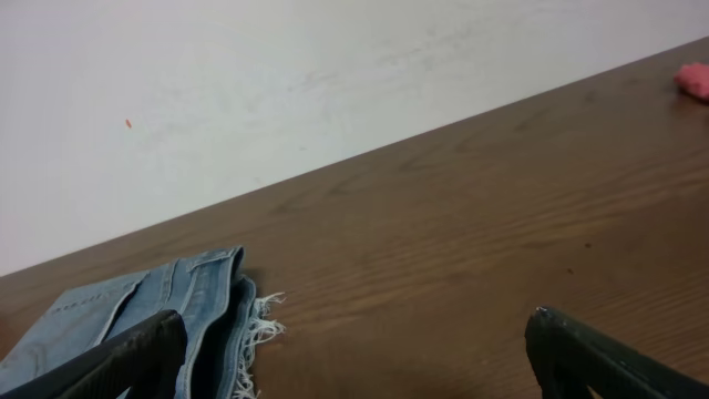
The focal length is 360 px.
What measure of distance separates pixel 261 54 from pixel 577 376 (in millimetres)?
541

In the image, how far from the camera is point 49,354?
0.307 metres

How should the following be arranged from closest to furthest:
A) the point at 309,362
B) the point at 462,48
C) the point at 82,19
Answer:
the point at 309,362 → the point at 82,19 → the point at 462,48

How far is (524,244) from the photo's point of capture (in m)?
0.346

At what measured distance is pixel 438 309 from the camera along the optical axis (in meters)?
0.307

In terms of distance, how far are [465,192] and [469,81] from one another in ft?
0.837

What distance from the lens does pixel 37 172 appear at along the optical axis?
1.718 feet

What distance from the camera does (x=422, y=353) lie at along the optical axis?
10.89 inches

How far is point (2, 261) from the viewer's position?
0.569 meters

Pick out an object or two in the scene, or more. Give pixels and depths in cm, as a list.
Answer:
- denim shorts (133,294): 34.1 cm

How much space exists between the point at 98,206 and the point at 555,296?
63.6 cm

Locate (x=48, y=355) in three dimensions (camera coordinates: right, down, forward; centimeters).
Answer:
(-26.7, 13.4, 30.8)

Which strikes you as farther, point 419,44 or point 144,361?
point 419,44

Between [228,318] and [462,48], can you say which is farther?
[462,48]

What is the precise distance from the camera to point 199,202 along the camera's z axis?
596 millimetres

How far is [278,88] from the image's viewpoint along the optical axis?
54.3 cm

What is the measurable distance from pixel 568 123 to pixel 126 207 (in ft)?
2.281

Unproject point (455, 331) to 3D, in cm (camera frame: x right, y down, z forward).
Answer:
(7.9, 10.5, 28.5)
